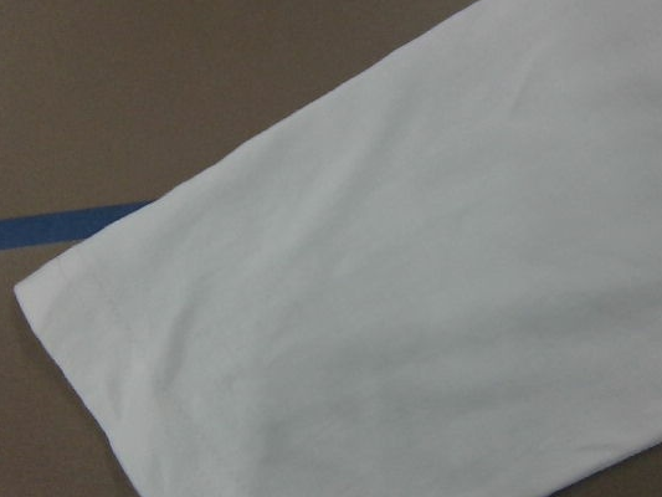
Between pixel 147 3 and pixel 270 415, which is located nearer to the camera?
pixel 270 415

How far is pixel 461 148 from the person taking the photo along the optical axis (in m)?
0.188

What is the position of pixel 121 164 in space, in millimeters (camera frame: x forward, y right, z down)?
(185, -67, -27)

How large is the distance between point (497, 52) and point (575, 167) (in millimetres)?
48

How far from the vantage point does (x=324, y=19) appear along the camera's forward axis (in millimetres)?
199

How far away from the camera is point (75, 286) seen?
0.564 ft

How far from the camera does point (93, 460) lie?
16.2cm

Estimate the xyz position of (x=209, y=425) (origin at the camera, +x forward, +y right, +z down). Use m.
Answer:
(0.163, -0.034, 0.050)

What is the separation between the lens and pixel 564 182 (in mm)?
185

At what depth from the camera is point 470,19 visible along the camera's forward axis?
201 millimetres

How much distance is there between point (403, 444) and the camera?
0.163 meters

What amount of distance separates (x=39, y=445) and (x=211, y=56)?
0.131 metres

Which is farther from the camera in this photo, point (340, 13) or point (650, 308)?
point (340, 13)

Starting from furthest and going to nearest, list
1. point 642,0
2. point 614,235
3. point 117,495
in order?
point 642,0 → point 614,235 → point 117,495

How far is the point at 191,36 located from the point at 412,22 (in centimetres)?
7.6

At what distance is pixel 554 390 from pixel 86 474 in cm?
13.5

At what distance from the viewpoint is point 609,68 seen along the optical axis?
19.6 cm

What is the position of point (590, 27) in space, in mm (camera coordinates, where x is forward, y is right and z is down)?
(200, 90, -77)

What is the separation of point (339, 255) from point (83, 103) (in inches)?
3.87

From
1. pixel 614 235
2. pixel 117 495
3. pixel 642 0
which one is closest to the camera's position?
pixel 117 495

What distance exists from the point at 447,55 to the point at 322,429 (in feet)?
0.422

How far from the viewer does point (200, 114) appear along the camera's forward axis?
0.622 feet
